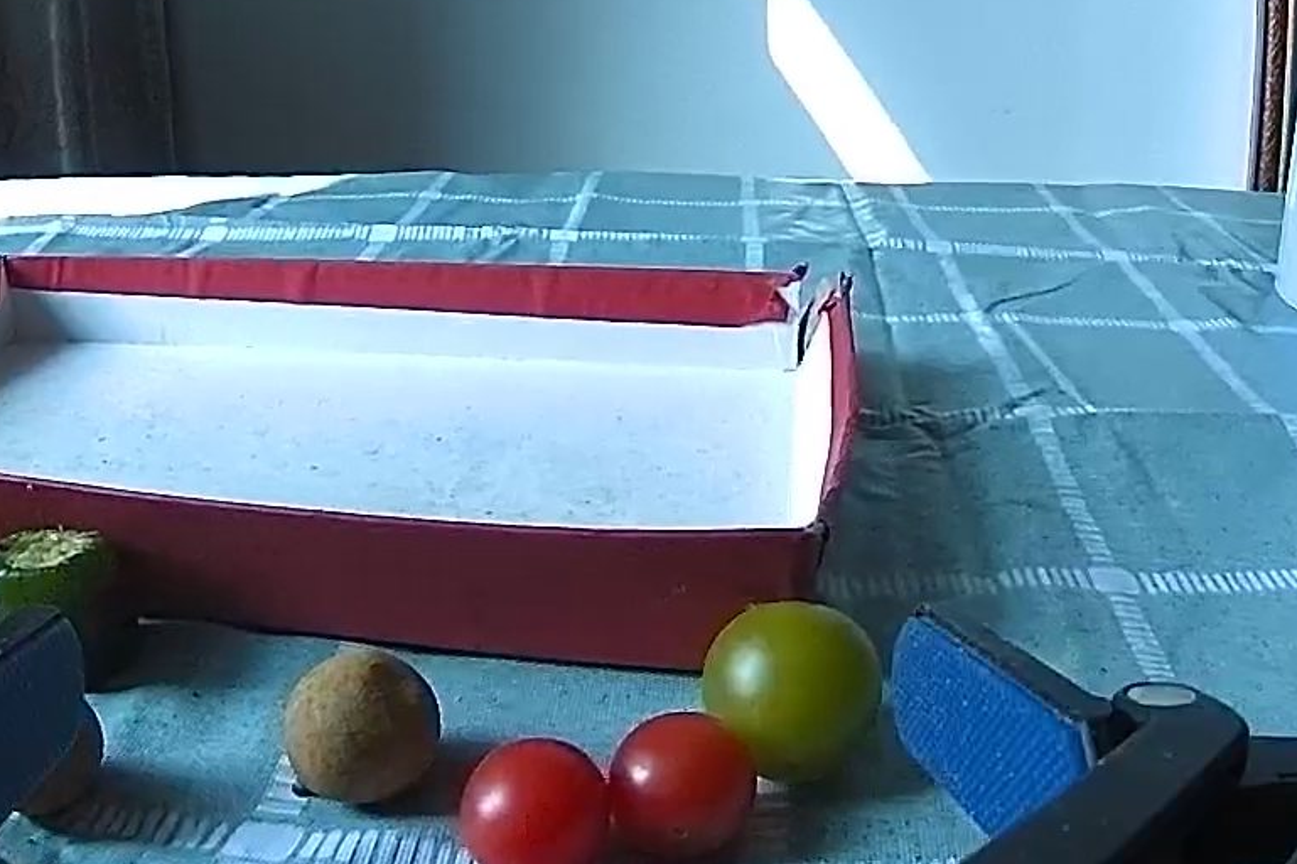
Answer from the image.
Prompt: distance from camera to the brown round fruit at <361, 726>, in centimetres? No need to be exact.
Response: 22 cm.

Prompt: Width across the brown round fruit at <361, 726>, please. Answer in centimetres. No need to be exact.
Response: 3 cm.

